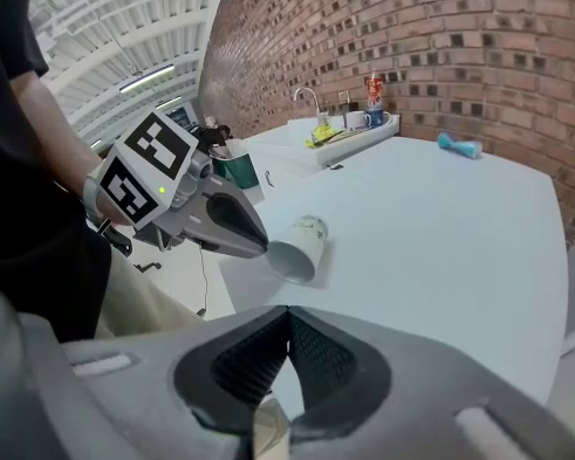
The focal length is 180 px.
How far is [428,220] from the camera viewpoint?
0.260 metres

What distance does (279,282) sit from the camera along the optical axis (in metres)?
0.259

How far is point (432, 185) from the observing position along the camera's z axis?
12.75 inches

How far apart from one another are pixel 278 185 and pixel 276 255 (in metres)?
0.911

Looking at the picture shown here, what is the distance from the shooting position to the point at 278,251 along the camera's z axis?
0.782 ft

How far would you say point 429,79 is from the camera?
16.31 inches

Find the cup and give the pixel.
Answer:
(300,246)

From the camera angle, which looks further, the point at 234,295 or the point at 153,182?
the point at 234,295

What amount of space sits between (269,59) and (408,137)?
4.200ft

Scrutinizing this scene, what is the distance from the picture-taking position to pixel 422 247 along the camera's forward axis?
22.9 cm

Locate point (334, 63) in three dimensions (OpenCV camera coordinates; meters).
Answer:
(0.252, -0.890, 0.708)

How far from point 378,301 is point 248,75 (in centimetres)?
224.8

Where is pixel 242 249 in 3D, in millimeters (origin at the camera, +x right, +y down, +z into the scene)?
(-52, 23, 203)

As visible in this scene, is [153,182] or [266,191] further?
[266,191]

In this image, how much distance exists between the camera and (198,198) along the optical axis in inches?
7.11

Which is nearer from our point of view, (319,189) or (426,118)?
(319,189)

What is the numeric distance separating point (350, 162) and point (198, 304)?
1358 millimetres

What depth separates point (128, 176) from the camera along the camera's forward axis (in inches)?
4.08
